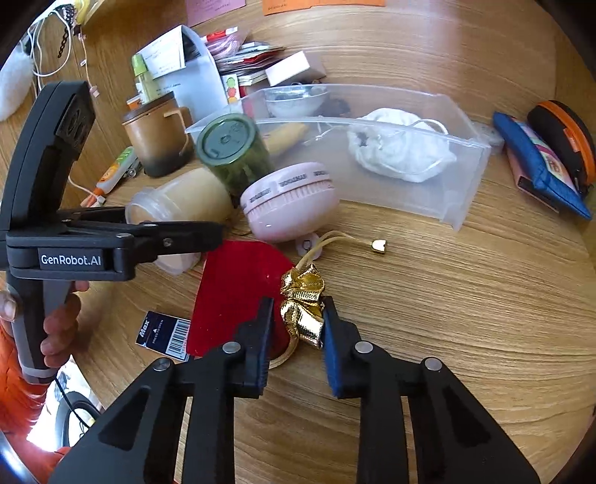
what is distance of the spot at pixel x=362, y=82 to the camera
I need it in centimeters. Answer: 30.0
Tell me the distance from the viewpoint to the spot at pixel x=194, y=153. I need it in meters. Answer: 0.320
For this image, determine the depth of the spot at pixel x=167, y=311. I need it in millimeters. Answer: 144
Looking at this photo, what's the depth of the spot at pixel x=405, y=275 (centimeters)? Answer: 13.8
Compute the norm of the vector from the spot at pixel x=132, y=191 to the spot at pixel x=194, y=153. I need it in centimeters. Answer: 11.7
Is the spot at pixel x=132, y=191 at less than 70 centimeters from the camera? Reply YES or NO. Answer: YES
